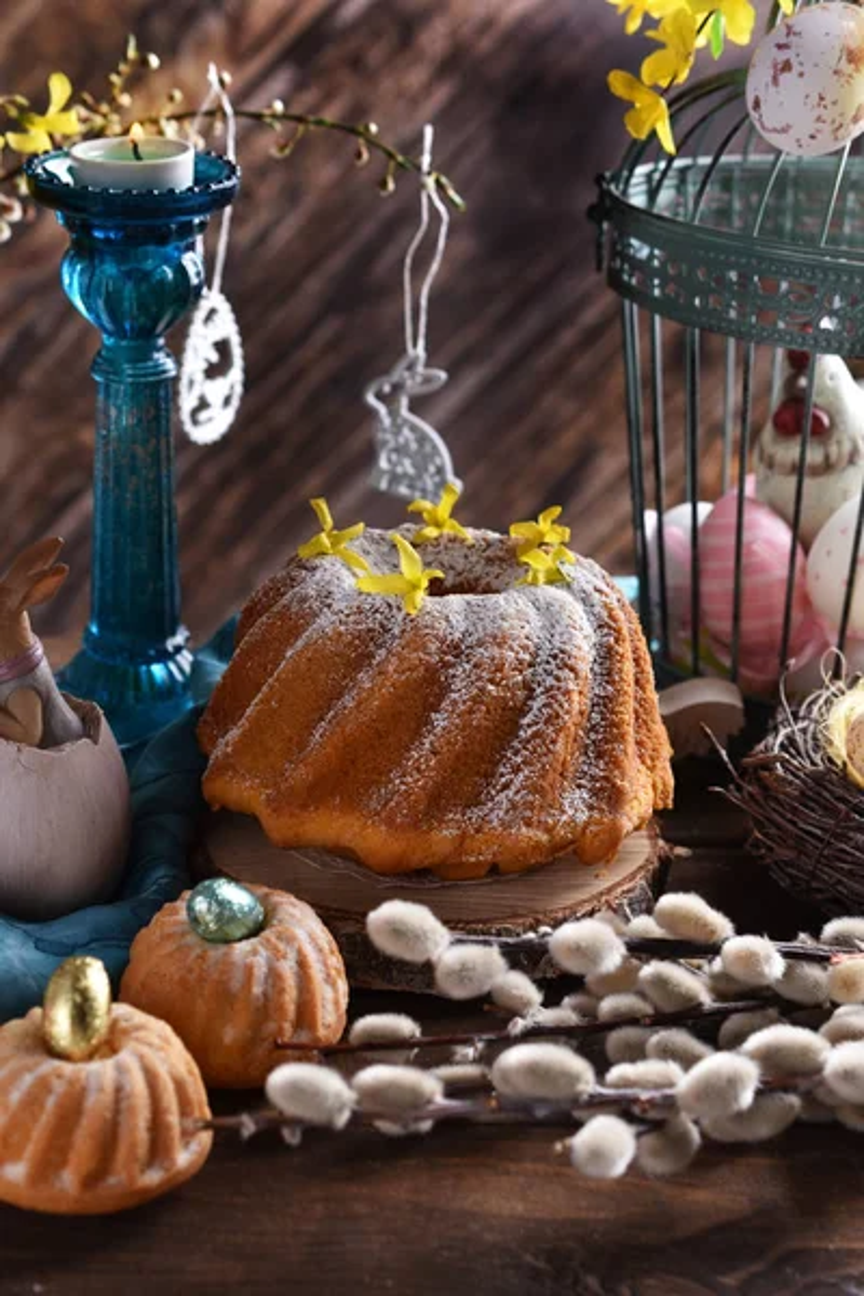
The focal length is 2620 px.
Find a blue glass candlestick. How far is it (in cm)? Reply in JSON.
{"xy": [135, 428], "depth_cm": 107.2}
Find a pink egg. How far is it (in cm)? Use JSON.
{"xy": [752, 577], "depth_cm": 110.0}
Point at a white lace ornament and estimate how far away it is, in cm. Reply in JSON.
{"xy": [214, 327], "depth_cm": 113.3}
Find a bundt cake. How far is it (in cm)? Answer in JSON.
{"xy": [441, 709], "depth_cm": 96.2}
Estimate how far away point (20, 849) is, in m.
0.940
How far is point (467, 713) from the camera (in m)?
0.955
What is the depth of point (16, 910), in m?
0.949
